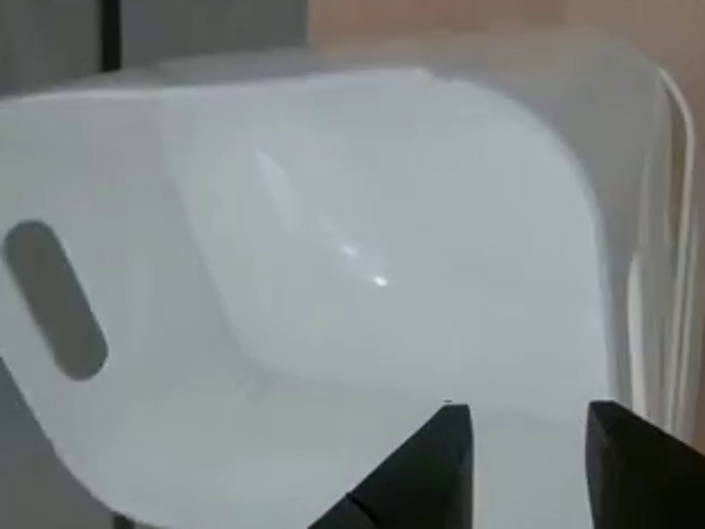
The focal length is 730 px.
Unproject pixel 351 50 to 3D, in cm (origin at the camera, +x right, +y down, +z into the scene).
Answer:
(0.1, -8.4, 29.9)

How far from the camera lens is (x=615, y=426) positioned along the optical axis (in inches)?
3.59

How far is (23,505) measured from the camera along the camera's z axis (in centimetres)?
217.7

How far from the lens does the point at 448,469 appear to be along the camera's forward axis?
80 millimetres

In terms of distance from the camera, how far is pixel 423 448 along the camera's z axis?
0.09 metres

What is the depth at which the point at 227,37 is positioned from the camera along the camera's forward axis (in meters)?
1.68

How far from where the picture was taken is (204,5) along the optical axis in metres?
1.71

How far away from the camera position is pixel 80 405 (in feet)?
0.90

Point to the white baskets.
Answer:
[340, 283]

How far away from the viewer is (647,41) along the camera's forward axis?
0.24 meters

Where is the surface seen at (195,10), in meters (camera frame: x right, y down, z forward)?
(-0.339, -0.563, 1.729)
